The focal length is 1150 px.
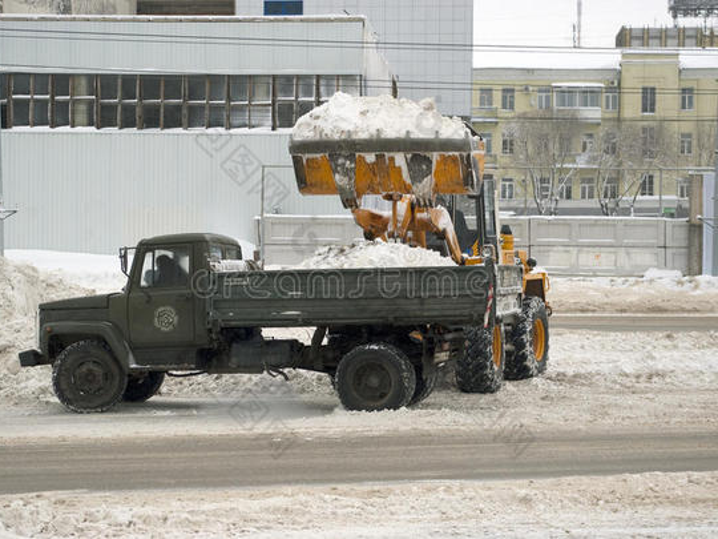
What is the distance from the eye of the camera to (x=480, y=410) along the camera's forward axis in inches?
490

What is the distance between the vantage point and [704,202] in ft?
109

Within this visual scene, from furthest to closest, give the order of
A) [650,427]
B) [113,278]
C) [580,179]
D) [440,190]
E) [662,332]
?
[580,179] → [113,278] → [662,332] → [440,190] → [650,427]

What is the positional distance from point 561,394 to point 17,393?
668 centimetres

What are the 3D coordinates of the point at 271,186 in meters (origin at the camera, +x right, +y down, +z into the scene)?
(-2.64, -2.50, 34.91)

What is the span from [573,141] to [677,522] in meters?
54.4

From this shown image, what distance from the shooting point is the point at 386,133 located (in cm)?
1301

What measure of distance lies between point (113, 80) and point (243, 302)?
2497 cm

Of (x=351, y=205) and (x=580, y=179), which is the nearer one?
(x=351, y=205)

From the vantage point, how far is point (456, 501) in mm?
7961

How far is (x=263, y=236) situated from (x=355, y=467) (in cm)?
2440

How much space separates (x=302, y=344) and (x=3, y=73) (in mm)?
26214

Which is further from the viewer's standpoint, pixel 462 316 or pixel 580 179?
pixel 580 179

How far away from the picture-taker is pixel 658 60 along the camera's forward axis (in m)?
68.1

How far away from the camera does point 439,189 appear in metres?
13.3

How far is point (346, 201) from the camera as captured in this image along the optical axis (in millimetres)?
13491

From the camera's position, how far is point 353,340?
1273cm

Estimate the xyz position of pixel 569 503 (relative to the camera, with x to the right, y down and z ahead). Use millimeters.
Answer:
(1439, 1598, 7883)

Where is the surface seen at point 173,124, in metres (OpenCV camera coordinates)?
(-5.76, -4.50, 35.72)

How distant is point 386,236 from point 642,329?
10485 millimetres

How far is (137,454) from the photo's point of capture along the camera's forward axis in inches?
397

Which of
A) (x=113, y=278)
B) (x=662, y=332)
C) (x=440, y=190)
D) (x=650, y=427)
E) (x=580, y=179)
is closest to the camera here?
(x=650, y=427)

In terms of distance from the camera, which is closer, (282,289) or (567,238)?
(282,289)
